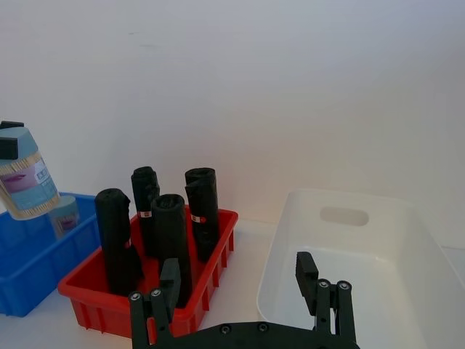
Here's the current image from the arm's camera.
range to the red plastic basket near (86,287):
15 inches
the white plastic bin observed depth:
16 inches
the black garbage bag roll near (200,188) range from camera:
17 inches
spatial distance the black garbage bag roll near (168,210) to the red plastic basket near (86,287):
7 inches
